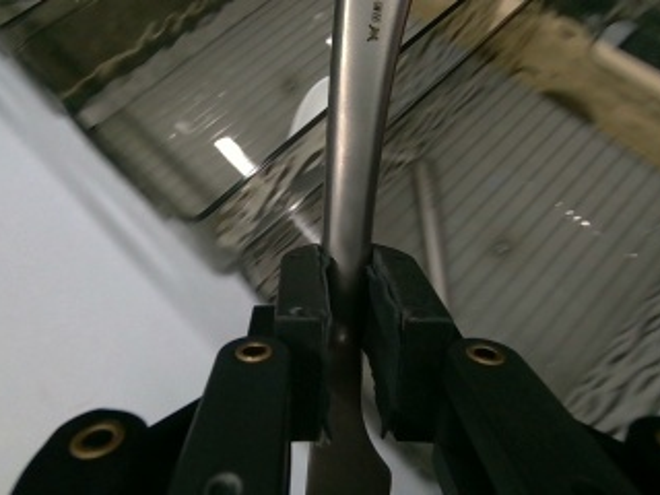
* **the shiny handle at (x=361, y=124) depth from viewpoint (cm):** 8.5
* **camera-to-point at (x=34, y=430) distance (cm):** 22.4
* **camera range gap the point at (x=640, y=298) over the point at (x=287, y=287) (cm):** 18.1
